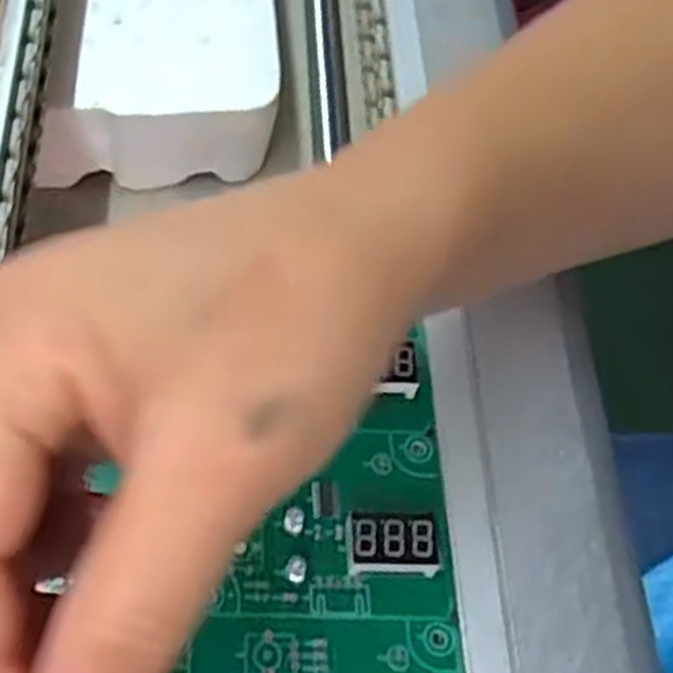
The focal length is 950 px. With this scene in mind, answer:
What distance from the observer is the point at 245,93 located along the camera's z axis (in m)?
0.41

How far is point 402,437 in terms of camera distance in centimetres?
28.8

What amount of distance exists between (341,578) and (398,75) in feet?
0.61

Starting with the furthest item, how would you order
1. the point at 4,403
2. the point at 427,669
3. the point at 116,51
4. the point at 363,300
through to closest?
the point at 116,51 → the point at 427,669 → the point at 363,300 → the point at 4,403

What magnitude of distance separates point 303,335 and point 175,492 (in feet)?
0.11

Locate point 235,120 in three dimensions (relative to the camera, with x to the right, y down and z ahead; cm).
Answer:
(-4.4, -9.4, 40.9)

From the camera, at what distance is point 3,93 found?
1.090 ft

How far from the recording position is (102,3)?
426 millimetres

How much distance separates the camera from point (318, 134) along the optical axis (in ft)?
1.49

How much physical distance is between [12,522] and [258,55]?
304 mm

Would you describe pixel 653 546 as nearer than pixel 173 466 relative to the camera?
No

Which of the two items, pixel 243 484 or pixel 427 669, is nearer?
pixel 243 484

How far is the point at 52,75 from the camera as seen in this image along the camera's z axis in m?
0.38

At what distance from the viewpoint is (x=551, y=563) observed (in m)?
0.27

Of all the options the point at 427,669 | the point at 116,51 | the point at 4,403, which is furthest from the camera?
the point at 116,51

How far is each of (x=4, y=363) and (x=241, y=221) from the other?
1.91 inches

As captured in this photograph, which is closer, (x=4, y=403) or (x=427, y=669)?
(x=4, y=403)

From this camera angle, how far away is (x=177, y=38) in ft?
1.38

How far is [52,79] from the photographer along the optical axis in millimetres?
385

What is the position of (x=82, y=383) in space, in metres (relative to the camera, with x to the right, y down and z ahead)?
(-0.043, 0.008, 0.159)

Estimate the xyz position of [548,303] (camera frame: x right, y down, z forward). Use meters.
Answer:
(0.061, -0.010, 0.291)

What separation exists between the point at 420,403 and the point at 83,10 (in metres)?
0.26
